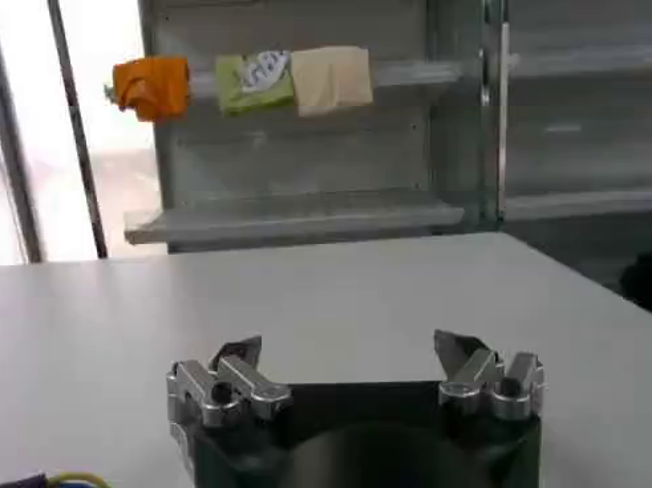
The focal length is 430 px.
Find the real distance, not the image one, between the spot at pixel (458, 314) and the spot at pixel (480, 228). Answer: 769 millimetres
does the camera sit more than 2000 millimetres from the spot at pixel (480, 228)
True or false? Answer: false
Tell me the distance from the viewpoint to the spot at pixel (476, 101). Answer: 1043 millimetres
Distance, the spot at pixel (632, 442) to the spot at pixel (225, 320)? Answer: 296 millimetres
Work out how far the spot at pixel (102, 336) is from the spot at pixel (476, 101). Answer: 973 millimetres
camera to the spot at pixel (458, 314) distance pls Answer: 354 millimetres
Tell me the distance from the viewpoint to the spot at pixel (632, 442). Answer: 196 millimetres
